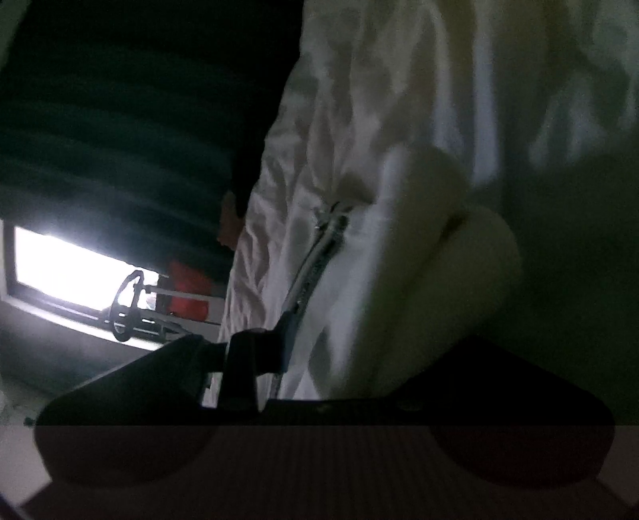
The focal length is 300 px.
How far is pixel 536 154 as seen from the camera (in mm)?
92

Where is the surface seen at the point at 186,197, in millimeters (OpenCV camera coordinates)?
(-702, -295, 1370)

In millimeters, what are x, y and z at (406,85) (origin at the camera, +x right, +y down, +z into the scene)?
(57, -119, 179)

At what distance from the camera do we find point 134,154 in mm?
1222

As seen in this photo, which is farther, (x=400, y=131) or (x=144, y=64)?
(x=144, y=64)

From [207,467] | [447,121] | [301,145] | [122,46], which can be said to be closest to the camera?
[207,467]

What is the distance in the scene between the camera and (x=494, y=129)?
114 mm

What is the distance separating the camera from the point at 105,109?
108.5 cm

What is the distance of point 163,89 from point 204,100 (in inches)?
9.22

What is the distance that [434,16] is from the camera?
155mm

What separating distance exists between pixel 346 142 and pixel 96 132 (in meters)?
1.585

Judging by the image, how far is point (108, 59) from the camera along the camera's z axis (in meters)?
0.978

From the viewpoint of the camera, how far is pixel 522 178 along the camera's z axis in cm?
9.8

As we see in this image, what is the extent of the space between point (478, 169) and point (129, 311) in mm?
1275

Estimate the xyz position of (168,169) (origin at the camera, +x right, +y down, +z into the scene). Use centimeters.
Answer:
(-78.5, -43.1, 129.8)

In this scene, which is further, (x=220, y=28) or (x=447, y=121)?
(x=220, y=28)

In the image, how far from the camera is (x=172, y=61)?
3.586 feet

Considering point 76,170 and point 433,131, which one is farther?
point 76,170

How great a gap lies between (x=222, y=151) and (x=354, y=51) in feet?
4.016

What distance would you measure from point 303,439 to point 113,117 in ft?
5.546

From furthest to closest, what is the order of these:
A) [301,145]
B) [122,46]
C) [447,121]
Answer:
[122,46], [301,145], [447,121]

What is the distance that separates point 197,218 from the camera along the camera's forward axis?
1.418 meters

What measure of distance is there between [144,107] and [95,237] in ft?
2.465
